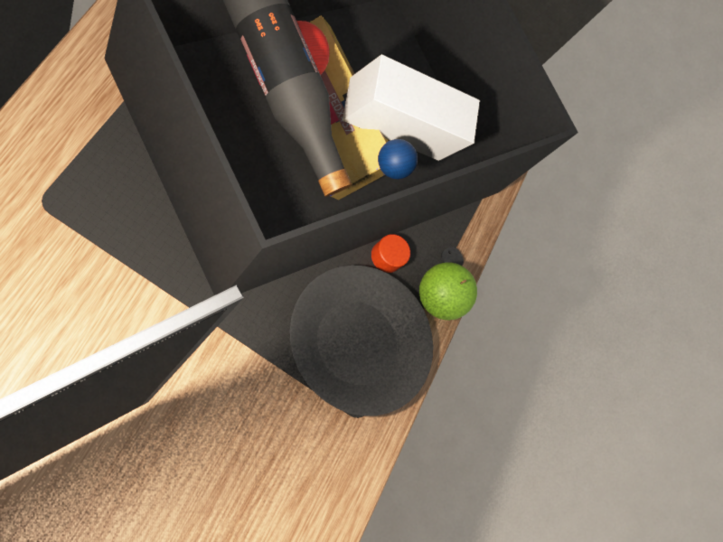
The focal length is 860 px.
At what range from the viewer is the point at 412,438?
169.8 cm

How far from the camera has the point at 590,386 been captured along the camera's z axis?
74.80 inches

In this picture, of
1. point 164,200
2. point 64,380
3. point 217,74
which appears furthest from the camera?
point 217,74

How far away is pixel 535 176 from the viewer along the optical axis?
2.028 meters

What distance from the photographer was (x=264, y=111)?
100.3 cm

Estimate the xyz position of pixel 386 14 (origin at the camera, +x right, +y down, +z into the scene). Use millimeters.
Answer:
(32, -331, 1118)

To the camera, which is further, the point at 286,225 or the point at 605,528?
the point at 605,528

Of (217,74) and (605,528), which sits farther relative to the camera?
(605,528)

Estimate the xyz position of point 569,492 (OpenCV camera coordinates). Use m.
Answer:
(0.433, 0.461, 1.795)

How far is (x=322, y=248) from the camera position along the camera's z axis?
0.898 metres

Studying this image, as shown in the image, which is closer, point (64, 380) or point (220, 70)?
point (64, 380)

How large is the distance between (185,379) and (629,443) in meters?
1.300

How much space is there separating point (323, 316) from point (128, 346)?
0.514 meters

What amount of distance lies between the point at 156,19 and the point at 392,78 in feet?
0.817

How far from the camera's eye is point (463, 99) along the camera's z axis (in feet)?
3.119

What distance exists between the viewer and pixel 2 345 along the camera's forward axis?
0.818 m

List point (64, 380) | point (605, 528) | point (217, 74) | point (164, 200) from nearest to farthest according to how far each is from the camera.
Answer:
point (64, 380) → point (164, 200) → point (217, 74) → point (605, 528)

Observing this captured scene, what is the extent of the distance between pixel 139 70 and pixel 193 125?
11.9cm

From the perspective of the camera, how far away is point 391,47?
1105 millimetres

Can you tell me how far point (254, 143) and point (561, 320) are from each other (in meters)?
1.129

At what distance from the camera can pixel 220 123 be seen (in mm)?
976

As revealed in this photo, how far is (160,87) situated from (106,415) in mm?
339

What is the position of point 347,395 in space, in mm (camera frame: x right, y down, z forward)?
(-15, 133, 922)
